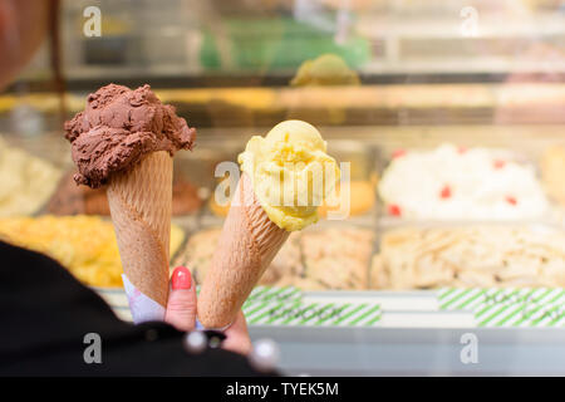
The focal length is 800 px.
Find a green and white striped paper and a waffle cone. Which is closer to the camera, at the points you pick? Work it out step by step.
Green and white striped paper: pixel (304, 312), depth ≈ 71.5 cm
Waffle cone: pixel (239, 258), depth ≈ 52.4 cm
Comparison: 52.4 < 71.5
Closer: waffle cone
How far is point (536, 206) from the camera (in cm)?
93.1
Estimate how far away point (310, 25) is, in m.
0.974
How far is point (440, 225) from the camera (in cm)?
87.8
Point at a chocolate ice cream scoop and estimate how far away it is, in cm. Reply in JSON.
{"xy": [122, 132], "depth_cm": 49.3}
